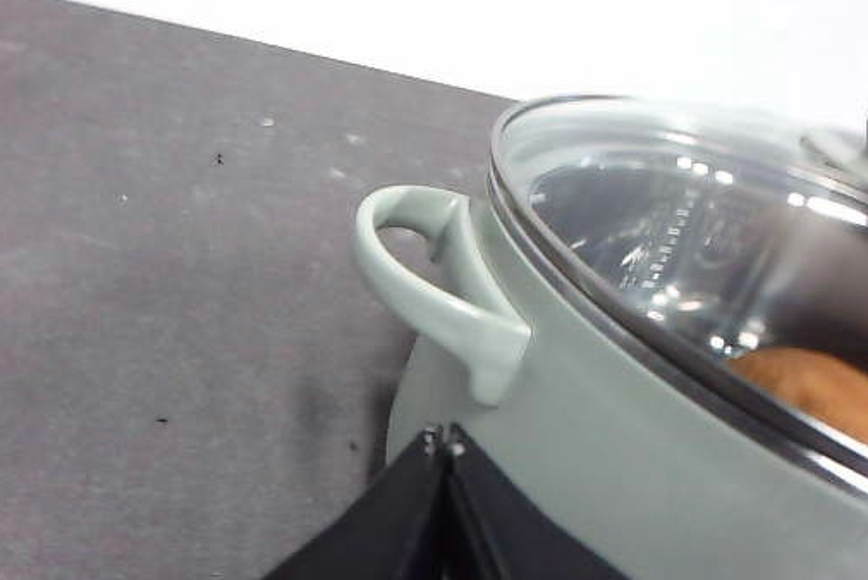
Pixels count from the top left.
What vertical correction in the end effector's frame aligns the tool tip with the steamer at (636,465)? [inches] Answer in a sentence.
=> You'd move 0.9 in down.
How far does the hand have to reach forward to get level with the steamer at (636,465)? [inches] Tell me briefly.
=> Roughly 1.5 in.
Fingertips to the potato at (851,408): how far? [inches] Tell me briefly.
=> Estimated at 7.5 in.
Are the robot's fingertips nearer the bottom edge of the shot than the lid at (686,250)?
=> Yes.
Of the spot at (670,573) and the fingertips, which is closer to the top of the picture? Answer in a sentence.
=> The fingertips are closer to the top edge than the spot at (670,573).
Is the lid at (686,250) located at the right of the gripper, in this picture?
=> Yes
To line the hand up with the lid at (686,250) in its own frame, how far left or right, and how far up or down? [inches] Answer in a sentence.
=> In the gripper's frame, pointing the fingers straight at the lid at (686,250) calls for a shift of 4.2 in to the right and 1.3 in down.
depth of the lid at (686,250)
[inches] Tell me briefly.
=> Around 13.7 in.
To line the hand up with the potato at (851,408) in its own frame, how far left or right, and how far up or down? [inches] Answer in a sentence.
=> Go 5.3 in to the right and 2.2 in down.
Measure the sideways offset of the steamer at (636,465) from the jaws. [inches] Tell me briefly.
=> Around 1.6 in to the right.
